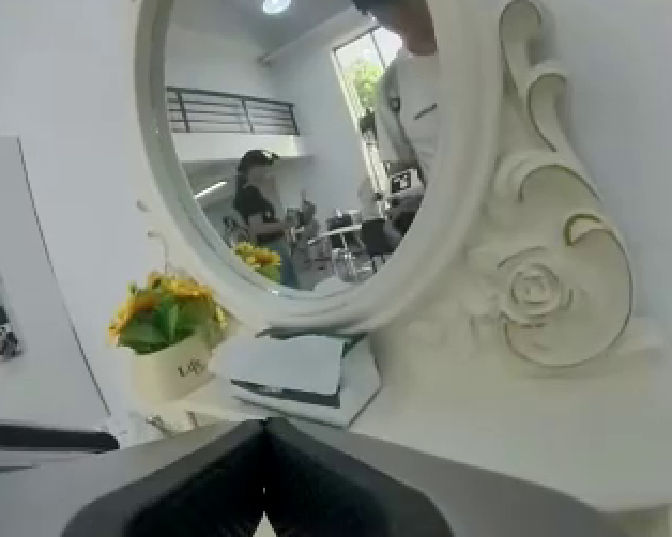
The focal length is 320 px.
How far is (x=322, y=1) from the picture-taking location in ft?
1.046

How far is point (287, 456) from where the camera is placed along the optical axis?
8.9 cm

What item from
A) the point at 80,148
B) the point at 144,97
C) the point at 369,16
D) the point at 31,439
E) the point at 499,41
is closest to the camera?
the point at 31,439

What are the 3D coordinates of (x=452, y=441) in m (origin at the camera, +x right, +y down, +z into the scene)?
(0.100, 0.141, 0.251)

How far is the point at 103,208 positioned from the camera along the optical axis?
0.676 m

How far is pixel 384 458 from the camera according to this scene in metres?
0.082

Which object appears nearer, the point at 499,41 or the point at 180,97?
the point at 499,41

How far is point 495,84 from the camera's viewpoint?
0.762ft

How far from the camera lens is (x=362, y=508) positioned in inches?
2.60

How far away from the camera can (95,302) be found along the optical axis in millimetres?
921

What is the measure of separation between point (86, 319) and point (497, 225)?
1.399 meters

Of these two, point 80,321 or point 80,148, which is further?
point 80,321

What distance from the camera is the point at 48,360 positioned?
1.133 m

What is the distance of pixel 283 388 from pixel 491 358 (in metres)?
0.206

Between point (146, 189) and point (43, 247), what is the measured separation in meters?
1.239

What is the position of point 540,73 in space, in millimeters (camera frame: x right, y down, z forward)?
(162, -145, 215)

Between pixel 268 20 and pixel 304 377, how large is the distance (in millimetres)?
444

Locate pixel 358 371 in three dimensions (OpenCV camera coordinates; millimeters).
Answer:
(24, 102, 319)

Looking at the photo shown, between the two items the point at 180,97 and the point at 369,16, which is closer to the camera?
the point at 369,16

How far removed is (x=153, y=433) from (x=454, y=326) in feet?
1.493

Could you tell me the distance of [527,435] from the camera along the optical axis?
233 mm

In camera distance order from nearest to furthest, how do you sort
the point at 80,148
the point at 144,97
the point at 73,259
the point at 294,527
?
the point at 294,527
the point at 144,97
the point at 80,148
the point at 73,259

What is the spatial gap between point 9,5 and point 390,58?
81.50 inches
